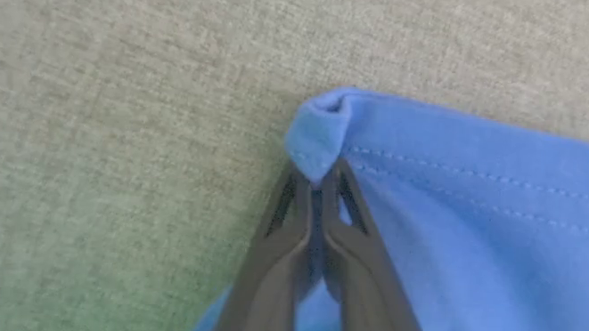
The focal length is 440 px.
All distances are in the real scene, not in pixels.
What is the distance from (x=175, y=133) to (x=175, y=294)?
0.113ft

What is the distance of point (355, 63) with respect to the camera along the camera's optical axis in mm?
103

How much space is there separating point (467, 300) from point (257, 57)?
7.6cm

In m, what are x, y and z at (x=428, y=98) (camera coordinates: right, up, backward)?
(0.033, 0.017, -0.106)

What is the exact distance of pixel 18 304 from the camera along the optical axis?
89mm

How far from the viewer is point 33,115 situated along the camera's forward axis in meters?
0.09

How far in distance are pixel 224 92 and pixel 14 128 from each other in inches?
1.71

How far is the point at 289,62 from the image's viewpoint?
0.328ft

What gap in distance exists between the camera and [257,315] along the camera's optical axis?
6.8 centimetres

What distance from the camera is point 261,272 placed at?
0.07m

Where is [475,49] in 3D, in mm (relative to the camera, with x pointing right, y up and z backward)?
(46, 30, -109)

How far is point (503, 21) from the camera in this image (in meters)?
0.11

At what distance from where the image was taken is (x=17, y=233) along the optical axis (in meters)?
0.09

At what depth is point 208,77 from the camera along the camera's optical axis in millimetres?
96

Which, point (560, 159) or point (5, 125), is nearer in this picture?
point (5, 125)

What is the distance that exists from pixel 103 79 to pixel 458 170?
0.274ft

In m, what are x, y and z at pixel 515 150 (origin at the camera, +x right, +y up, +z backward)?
(0.055, 0.004, -0.107)
